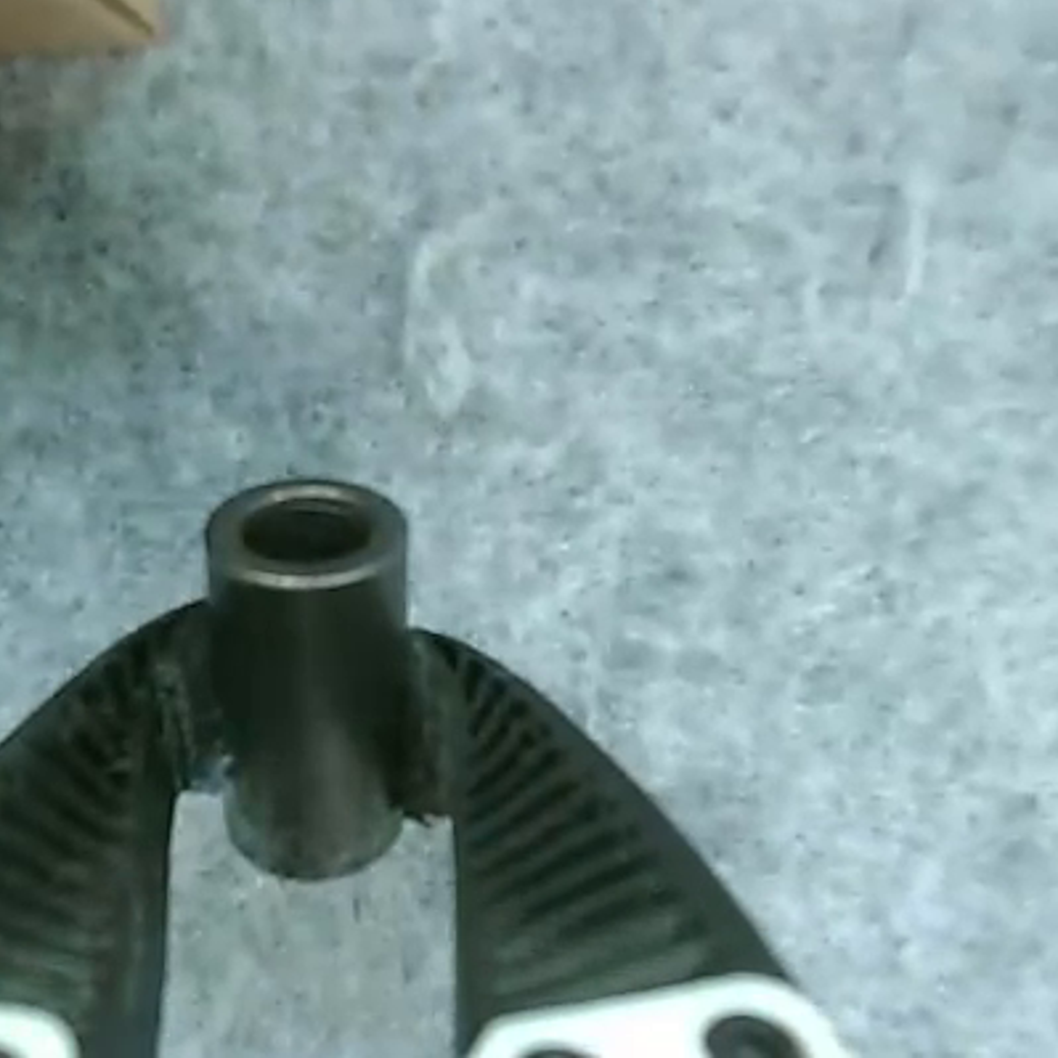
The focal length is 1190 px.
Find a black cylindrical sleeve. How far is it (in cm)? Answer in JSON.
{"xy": [308, 661], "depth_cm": 10.8}
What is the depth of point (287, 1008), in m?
0.15
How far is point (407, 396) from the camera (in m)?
0.14
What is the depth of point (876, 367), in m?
0.14
